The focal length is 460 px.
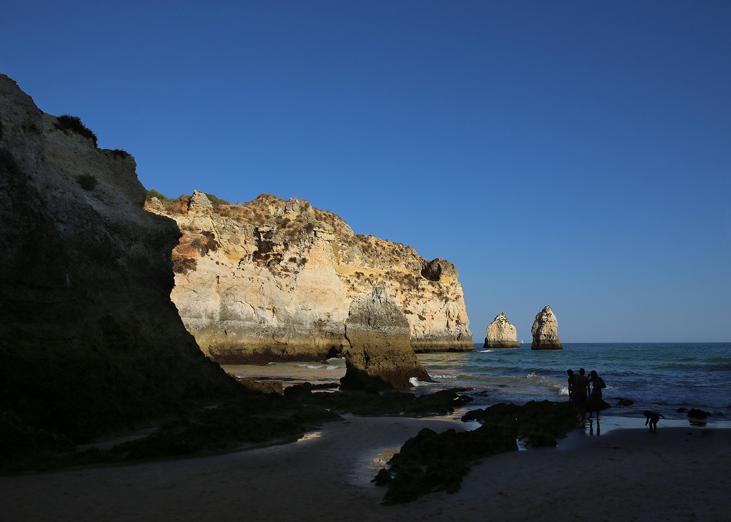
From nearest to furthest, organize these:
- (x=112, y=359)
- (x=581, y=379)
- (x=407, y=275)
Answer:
(x=112, y=359)
(x=581, y=379)
(x=407, y=275)

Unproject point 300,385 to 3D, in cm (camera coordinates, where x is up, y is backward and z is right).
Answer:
(-454, -1683, -237)

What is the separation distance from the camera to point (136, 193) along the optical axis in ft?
47.6

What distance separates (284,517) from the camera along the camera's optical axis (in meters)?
4.91

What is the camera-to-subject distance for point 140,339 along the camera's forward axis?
35.1ft

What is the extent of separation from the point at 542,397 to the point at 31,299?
16.4 metres

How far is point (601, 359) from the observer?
47.3m

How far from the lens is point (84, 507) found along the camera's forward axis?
16.3 feet

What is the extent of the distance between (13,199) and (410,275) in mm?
56843

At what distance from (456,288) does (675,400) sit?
53066 mm

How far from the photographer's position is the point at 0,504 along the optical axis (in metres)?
4.86

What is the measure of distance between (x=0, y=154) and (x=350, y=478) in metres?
8.76

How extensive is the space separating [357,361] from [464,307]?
175 feet

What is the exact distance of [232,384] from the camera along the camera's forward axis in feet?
42.8

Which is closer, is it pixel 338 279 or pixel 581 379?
pixel 581 379

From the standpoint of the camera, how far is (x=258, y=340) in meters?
38.6

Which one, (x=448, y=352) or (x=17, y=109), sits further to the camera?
(x=448, y=352)

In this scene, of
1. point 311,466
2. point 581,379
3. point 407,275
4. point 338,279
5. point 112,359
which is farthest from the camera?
point 407,275

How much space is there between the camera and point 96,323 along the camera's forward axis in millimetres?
9711

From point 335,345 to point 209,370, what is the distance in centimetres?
3260

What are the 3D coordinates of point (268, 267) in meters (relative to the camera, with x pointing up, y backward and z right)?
(-0.55, -41.03, -8.63)

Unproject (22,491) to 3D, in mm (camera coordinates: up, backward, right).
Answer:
(-2676, -5359, -3989)

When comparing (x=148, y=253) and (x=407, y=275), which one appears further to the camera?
(x=407, y=275)
